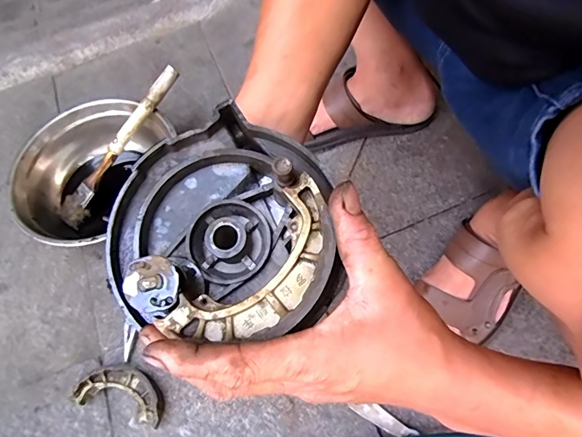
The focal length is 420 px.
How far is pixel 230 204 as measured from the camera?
28.4cm

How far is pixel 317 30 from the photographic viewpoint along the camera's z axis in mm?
336

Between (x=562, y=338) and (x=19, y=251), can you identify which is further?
(x=19, y=251)

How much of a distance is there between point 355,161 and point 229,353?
483mm

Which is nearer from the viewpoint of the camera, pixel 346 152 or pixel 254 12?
pixel 346 152

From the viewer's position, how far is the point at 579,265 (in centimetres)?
16.8

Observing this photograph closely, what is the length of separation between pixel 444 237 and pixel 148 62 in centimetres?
62.4

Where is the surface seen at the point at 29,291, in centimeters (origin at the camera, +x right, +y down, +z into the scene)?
(-37.9, 10.6, 60.0)

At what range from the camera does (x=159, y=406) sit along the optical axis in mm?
495

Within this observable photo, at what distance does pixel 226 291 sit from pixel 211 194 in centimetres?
6.7

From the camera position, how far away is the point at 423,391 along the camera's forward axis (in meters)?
0.22

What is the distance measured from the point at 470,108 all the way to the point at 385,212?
0.23 metres

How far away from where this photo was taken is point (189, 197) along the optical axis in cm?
28.5

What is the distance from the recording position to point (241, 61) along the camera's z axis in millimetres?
786

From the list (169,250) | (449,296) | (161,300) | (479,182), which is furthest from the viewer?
(479,182)

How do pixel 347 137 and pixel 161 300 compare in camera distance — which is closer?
pixel 161 300

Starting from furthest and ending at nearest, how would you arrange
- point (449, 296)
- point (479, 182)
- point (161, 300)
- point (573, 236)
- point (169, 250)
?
point (479, 182) > point (449, 296) > point (169, 250) > point (161, 300) > point (573, 236)

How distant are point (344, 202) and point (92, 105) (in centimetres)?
57.7

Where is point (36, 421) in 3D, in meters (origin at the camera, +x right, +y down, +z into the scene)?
(-0.319, 0.254, 0.512)

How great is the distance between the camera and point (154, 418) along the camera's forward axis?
486 millimetres

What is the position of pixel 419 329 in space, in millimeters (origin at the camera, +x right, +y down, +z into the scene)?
(67, 58, 218)

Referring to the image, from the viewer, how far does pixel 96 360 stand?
1.790 ft

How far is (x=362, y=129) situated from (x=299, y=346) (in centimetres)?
47.4
